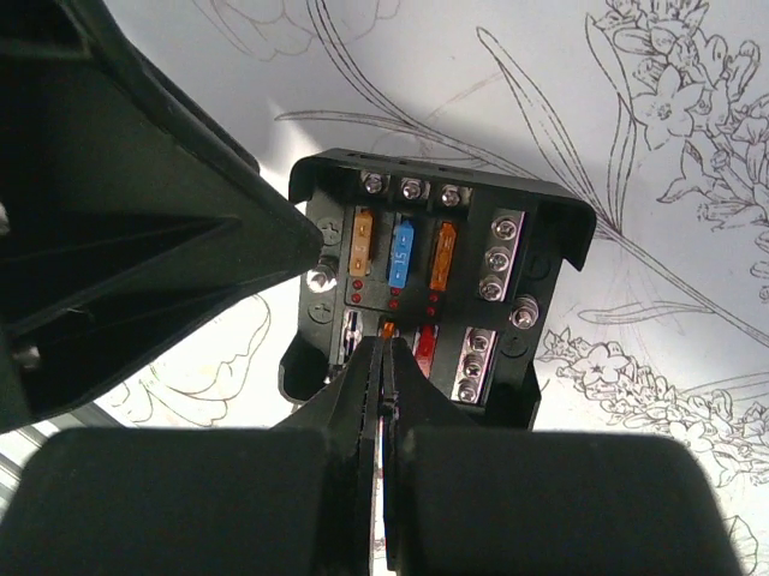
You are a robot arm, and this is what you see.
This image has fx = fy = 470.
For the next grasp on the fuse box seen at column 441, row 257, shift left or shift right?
Right.
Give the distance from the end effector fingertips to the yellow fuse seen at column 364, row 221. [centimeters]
Approx. 3.9 centimeters.
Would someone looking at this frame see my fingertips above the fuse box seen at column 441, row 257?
No.
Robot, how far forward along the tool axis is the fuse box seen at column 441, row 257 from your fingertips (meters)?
Approx. 0.018 meters.
